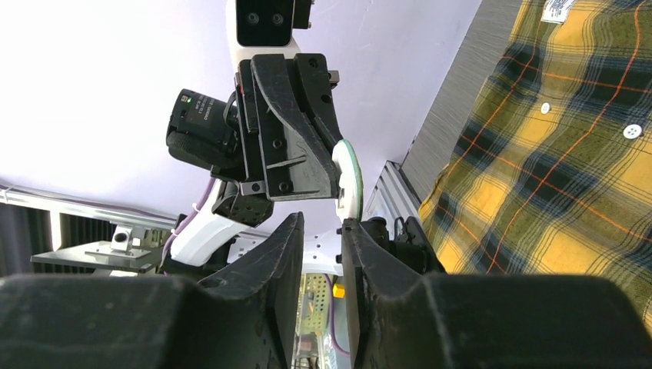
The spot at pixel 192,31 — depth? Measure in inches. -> 24.1
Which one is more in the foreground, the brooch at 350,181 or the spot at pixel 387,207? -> brooch at 350,181
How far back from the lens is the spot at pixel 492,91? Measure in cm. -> 43.0
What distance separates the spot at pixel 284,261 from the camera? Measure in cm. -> 9.3
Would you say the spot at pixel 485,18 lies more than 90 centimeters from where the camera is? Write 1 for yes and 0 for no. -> 0
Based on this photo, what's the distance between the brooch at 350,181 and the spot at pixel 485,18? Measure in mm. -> 542
